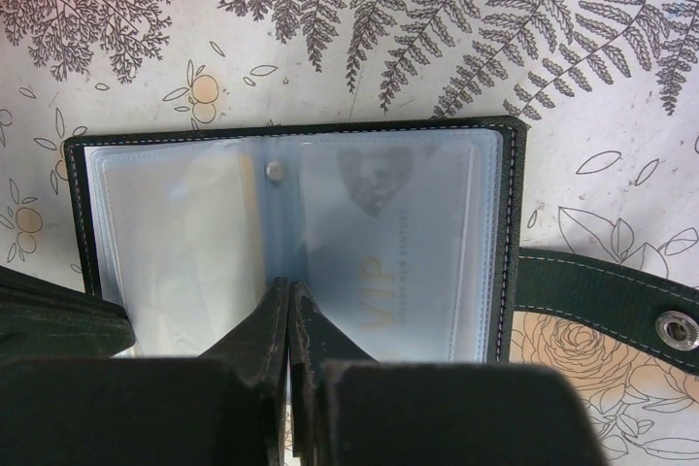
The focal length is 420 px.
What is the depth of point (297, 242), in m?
0.149
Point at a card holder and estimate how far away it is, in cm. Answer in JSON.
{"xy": [365, 209], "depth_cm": 14.2}
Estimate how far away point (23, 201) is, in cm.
17.2
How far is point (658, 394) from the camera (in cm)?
13.6
